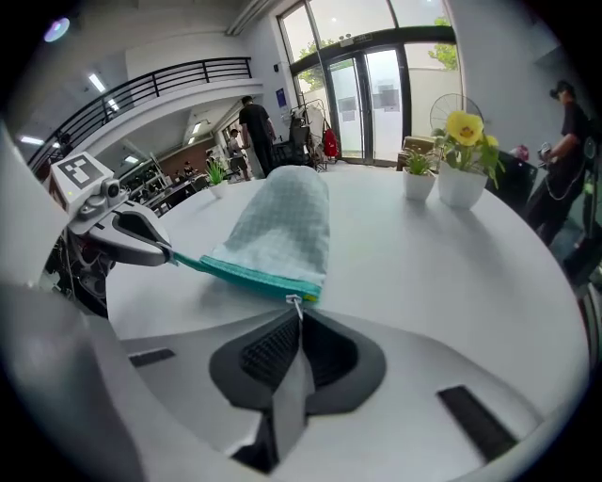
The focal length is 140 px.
[request] depth of the teal zipper near (249, 274)
1) 6.0 cm
2) 12.2 cm
[reply] 2) 12.2 cm
[request] Compare the point at (378, 166) with the point at (415, 195): which one is closer to the camera?
1) the point at (415, 195)
2) the point at (378, 166)
[reply] 1) the point at (415, 195)
[request] Do you think the point at (355, 223) or the point at (311, 212) is closer to the camera?
1) the point at (355, 223)
2) the point at (311, 212)
[reply] 2) the point at (311, 212)
[request] Find the depth of the point at (383, 287).
1) 6.2 cm
2) 11.1 cm
[reply] 2) 11.1 cm
[request] Distance between the teal zipper near (249, 274) and the point at (378, 166) please
1) 119.7 cm
2) 168.9 cm
3) 238.4 cm
4) 336.4 cm
[reply] 4) 336.4 cm
[request] Ranking the point at (286, 318) and the point at (192, 212) by distance from the camera, which comes out farther?
1) the point at (192, 212)
2) the point at (286, 318)
[reply] 1) the point at (192, 212)
